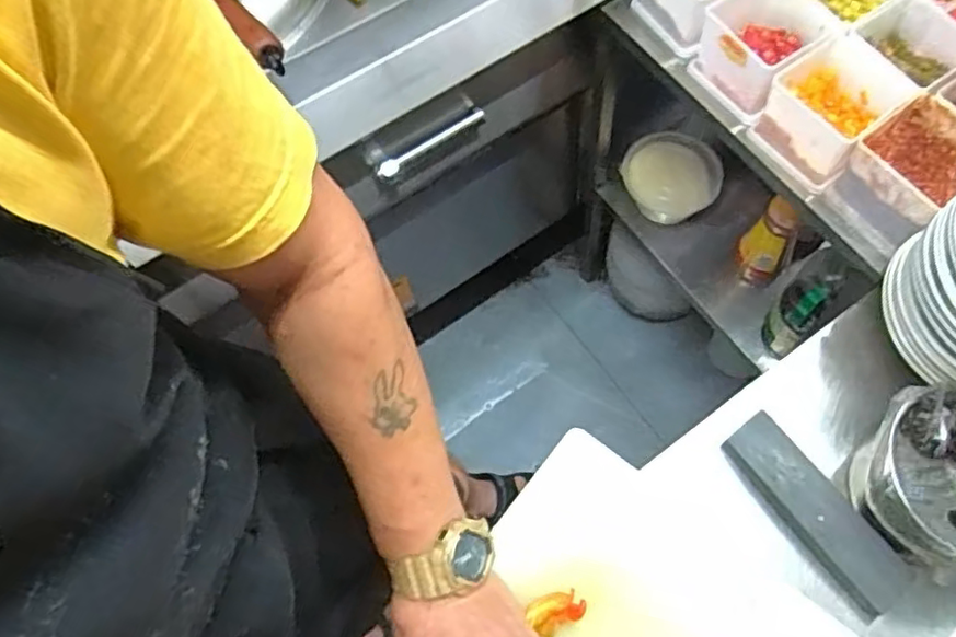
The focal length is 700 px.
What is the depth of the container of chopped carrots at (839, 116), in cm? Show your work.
Opposite edges: (770, 158), (880, 53)
True size: about 17.3 cm
Size in pixels = sqrt((880 - 770)^2 + (158 - 53)^2) = 152 px
Distance from the camera = focal length * true size / size in pixels = 700 * 17.3 / 152 = 79.7 cm
